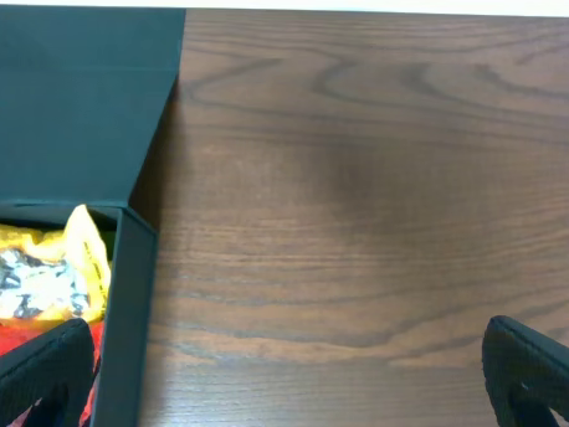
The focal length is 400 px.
Compared with the left side of the image, does the right side show more or less of the yellow packet seen at (25, 276)?
Answer:
less
Stitching this image onto the right end of a panorama, would the yellow packet seen at (25, 276) sit nearer the stitch line than the far edge?
Answer:
yes
Which way should the gripper drift, right or left, to bump into the box seen at (27, 147)?
Answer:
left
